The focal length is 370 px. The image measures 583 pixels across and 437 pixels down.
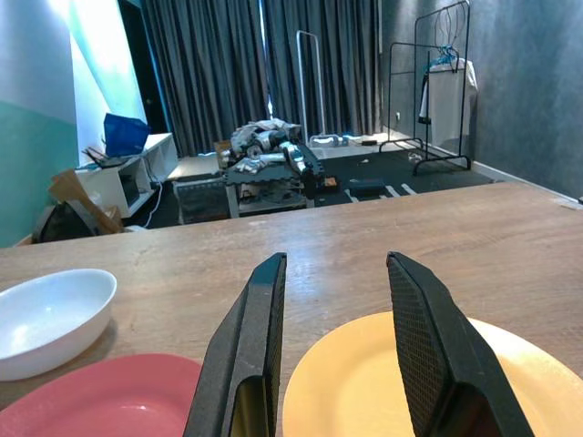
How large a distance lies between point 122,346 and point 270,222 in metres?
0.330

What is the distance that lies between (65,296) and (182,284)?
131 mm

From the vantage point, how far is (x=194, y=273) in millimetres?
499

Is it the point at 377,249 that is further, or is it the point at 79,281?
the point at 377,249

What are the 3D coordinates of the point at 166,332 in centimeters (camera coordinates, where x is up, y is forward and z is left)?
(-12.3, 38.2, 13.0)

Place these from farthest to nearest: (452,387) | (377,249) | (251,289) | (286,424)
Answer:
(377,249), (286,424), (251,289), (452,387)

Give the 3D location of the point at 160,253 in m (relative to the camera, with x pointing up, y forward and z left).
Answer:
(-0.061, 0.568, 0.202)

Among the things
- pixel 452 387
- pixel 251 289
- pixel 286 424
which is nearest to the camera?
pixel 452 387

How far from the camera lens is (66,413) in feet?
0.926

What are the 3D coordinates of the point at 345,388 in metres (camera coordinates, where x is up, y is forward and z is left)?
(-0.133, 0.280, -0.041)

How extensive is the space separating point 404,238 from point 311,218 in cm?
17.1

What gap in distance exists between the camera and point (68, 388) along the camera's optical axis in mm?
297

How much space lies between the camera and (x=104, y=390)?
0.297 m

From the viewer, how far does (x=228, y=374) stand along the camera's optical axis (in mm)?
66

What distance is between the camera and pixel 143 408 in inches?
11.19

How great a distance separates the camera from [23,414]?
0.278m

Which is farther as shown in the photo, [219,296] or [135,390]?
[219,296]

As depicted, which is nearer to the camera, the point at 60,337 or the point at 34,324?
the point at 60,337

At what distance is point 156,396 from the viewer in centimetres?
29.1

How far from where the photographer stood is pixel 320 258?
0.506 metres

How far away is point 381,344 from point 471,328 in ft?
0.864

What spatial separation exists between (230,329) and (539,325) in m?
0.362

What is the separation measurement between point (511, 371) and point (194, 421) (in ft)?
0.972
